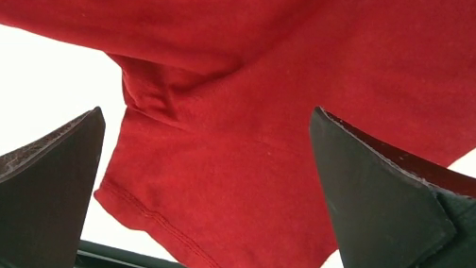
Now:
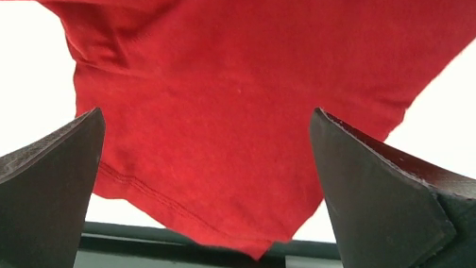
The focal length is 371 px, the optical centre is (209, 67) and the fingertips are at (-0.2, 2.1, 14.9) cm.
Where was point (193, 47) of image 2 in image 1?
[236, 111]
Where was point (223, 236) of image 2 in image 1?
out of view
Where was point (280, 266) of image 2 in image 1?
out of view
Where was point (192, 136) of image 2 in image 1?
[219, 185]
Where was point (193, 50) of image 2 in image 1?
[236, 114]
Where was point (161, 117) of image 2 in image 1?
[194, 165]
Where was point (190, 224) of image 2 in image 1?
[202, 262]
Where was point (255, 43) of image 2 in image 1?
[291, 117]
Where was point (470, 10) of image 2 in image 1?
out of view
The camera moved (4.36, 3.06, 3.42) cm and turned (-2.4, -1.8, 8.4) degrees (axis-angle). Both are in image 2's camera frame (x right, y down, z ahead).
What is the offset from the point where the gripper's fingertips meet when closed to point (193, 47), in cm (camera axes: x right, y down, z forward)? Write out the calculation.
In image 1: (236, 111)
Lens distortion: small
Without the rotation = (236, 111) rotated by (2.4, 1.8, -8.4) degrees = (253, 90)
Disparity in x = 253 - 193 = 60 px
Pixels from centre = 253 - 209 = 44 px
Depth = (focal length · move right - pixels from centre · move ahead) / disparity = (371 · 4.36 - 44 · 3.42) / 60 = (1617.56 - 150.48) / 60 = 1467.08 / 60 = 24.5 cm
Right of the camera = (x - centre x) · depth / focal length = (193 - 209) · 24.5 / 371 = -1.1 cm
Down from the camera = (y - centre y) · depth / focal length = (47 - 67) · 24.5 / 371 = -1.3 cm
From the fingertips = (right, down, depth) - fingertips = (-1.1, -1.3, 24.5) - (-0.2, 2.1, 14.9) = (-0.9, -3.4, 9.6) cm
Between the fingers? no
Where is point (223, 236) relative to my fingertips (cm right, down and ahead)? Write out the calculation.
In image 1: out of view, so can't triangulate
Depth ≈ 29.4 cm
Right of the camera = (x - centre x) · depth / focal length = (223 - 209) · 29.4 / 371 = 1.1 cm
Down from the camera = (y - centre y) · depth / focal length = (236 - 67) · 29.4 / 371 = 13.4 cm
From the fingertips = (right, down, depth) - fingertips = (1.1, 13.4, 29.4) - (-0.2, 2.1, 14.9) = (1.3, 11.3, 14.5) cm
Between the fingers? no
